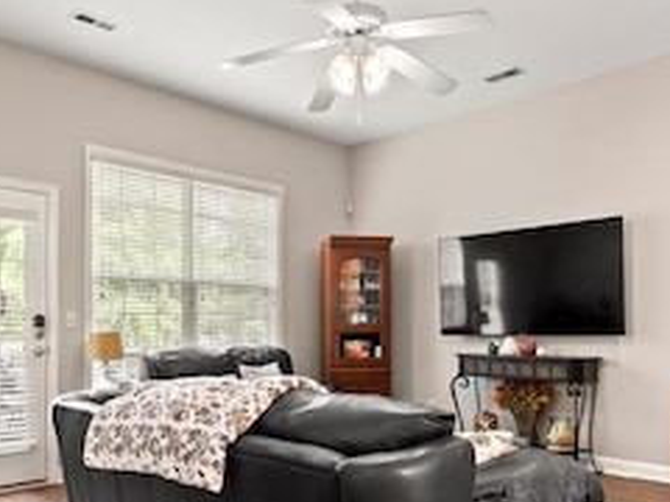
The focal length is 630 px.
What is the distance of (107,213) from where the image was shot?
478 cm

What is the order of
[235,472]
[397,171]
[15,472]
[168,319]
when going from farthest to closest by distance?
[397,171] > [168,319] > [15,472] > [235,472]

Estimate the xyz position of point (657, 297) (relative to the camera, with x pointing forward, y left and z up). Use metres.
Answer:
(4.48, -2.27, -0.37)

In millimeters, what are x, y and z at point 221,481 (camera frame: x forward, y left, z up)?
(1733, 325, -669)

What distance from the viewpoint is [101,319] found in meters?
4.64

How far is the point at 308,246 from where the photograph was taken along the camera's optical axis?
6.17m

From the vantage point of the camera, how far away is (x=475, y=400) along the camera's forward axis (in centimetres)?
542

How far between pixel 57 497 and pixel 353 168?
4.19 meters

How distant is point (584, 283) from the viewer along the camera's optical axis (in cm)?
477

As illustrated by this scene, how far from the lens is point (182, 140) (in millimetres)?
5312

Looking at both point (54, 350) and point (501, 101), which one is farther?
point (501, 101)

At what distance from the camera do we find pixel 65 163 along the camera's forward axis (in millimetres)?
4565

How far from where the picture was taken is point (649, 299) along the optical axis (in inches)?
178

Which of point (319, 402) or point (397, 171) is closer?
point (319, 402)

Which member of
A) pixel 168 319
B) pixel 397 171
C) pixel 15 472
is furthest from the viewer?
pixel 397 171

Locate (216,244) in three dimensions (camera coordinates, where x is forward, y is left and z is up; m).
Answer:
(5.50, 1.02, 0.00)

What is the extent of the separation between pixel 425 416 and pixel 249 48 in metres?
3.49

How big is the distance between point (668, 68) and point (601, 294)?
1.61m

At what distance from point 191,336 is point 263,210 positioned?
137 centimetres

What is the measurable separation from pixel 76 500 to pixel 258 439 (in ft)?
4.62

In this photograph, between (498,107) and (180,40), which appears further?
(498,107)

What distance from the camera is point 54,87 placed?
4593 millimetres

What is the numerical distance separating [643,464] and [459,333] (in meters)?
1.81
